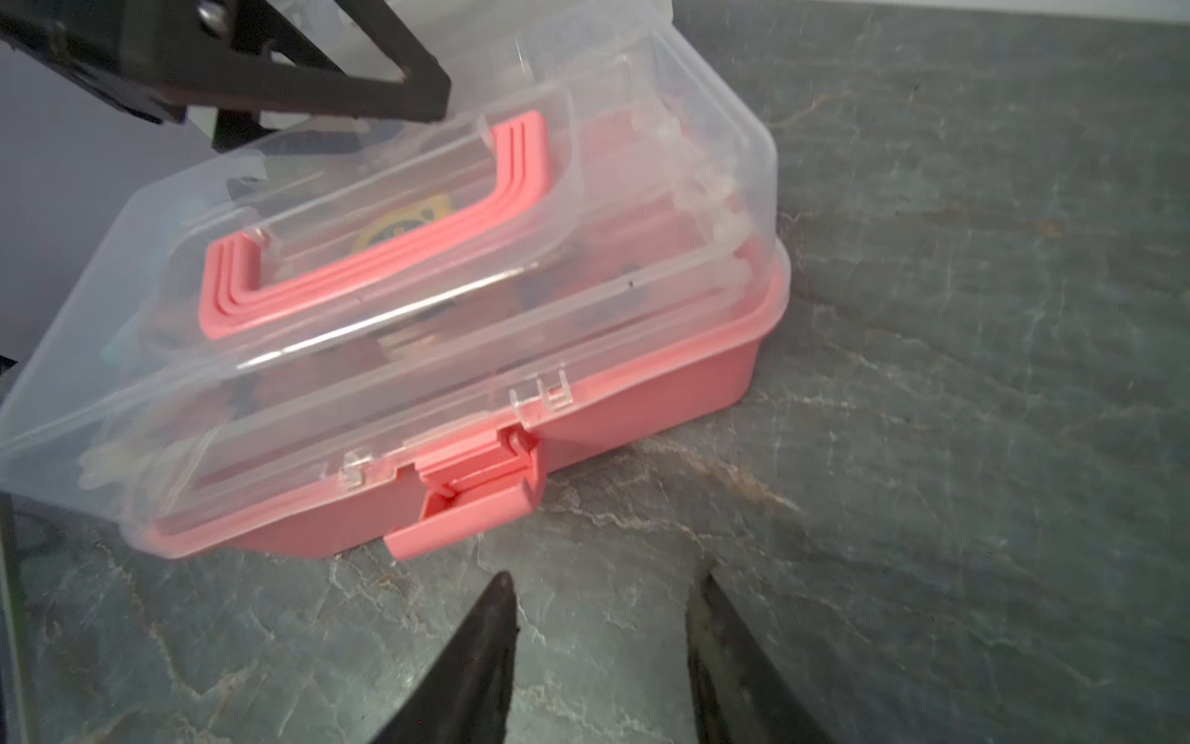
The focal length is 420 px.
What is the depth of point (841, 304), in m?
0.23
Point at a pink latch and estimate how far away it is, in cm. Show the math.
Location: (485, 473)
Opposite edges: (445, 447), (477, 533)
Size in pixels = √((477 − 445)² + (533 − 447)²) = 92 px
Physical size ≈ 3.1 cm
Distance from the camera = focal length × physical size ÷ size in pixels = 420 × 3.1 ÷ 92 = 14.2 cm
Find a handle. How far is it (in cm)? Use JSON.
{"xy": [237, 305], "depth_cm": 12.9}
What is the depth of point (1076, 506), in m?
0.16
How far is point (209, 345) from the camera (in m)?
0.13
